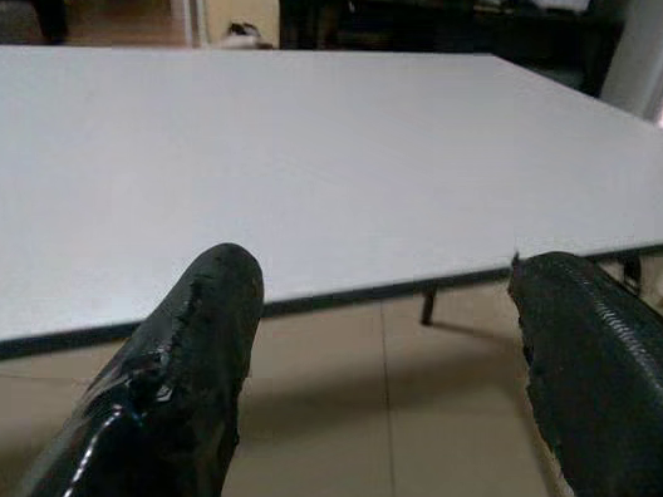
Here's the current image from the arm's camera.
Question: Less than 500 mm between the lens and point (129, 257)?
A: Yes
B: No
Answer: A: Yes

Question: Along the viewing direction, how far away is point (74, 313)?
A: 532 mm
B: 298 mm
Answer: B: 298 mm

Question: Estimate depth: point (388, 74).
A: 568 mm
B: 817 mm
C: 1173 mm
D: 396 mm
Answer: B: 817 mm

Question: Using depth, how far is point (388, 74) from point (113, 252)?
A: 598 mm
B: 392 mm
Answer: A: 598 mm

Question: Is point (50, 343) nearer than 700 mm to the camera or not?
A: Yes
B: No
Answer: A: Yes

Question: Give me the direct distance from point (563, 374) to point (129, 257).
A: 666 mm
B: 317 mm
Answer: B: 317 mm

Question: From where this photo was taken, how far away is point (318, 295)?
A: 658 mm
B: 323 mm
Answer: B: 323 mm

